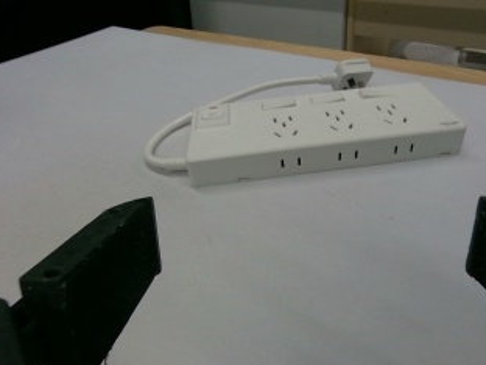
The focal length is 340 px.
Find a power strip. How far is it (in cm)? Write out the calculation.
Position in the image: (278, 136)
Edges: (189, 147), (455, 117)
Apparent span = √((455 - 189)² + (147 - 117)²) = 268 px
Real span ≈ 20.8 cm
Depth = focal length · real span / apparent span = 340 · 20.8 / 268 = 26.4 cm
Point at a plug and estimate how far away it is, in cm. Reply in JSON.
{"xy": [354, 72], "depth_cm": 33.1}
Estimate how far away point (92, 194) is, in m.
0.258
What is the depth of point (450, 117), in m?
0.265
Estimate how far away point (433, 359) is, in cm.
15.1
